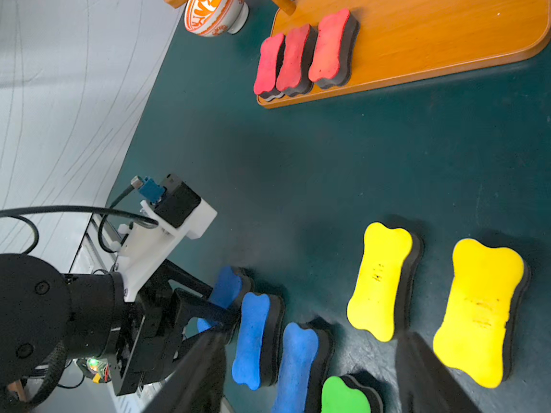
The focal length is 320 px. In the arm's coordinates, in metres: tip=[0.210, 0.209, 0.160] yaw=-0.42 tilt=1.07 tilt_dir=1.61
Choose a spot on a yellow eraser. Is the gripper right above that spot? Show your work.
Yellow eraser: pixel (472, 338)
Where the gripper would land: (450, 351)
Error right in the image ≈ 0.013 m
Error up in the image ≈ 0.007 m
Image right, in the arm's axes = (cos(yaw), sin(yaw)) = (cos(-0.42), sin(-0.42)) = (0.913, -0.408)
Image up, in the arm's axes = (-sin(yaw), cos(yaw)) = (0.408, 0.913)
Move = error right × image right + error up × image up = 0.013 × (0.913, -0.408) + 0.007 × (0.408, 0.913) = (0.015, 0.001) m
New position = tip + move = (0.210, 0.209) + (0.015, 0.001) = (0.225, 0.210) m
Length of the move = √(0.015² + 0.001²) = 0.015 m
Lined up (within 0.02 m)? 0.015 < 0.02, so yes
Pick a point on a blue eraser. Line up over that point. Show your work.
Blue eraser: pixel (306, 342)
Where the gripper would land: (450, 351)
Error right in the image ≈ -0.103 m
Error up in the image ≈ 0.003 m
Image right, in the arm's axes = (cos(yaw), sin(yaw)) = (cos(-0.42), sin(-0.42)) = (0.913, -0.408)
Image up, in the arm's axes = (-sin(yaw), cos(yaw)) = (0.408, 0.913)
Move = error right × image right + error up × image up = -0.103 × (0.913, -0.408) + 0.003 × (0.408, 0.913) = (-0.093, 0.045) m
New position = tip + move = (0.210, 0.209) + (-0.093, 0.045) = (0.117, 0.254) m
Length of the move = √((-0.093)² + 0.045²) = 0.103 m
Lined up before the move (within 0.02 m)? 0.103 ≥ 0.02, so no
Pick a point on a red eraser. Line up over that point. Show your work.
Red eraser: pixel (270, 50)
Where the gripper would land: (450, 351)
Error right in the image ≈ -0.138 m
Error up in the image ≈ 0.284 m
Image right, in the arm's axes = (cos(yaw), sin(yaw)) = (cos(-0.42), sin(-0.42)) = (0.913, -0.408)
Image up, in the arm's axes = (-sin(yaw), cos(yaw)) = (0.408, 0.913)
Move = error right × image right + error up × image up = -0.138 × (0.913, -0.408) + 0.284 × (0.408, 0.913) = (-0.010, 0.316) m
New position = tip + move = (0.210, 0.209) + (-0.010, 0.316) = (0.200, 0.525) m
Length of the move = √((-0.010)² + 0.316²) = 0.316 m
Lined up before the move (within 0.02 m)? 0.316 ≥ 0.02, so no
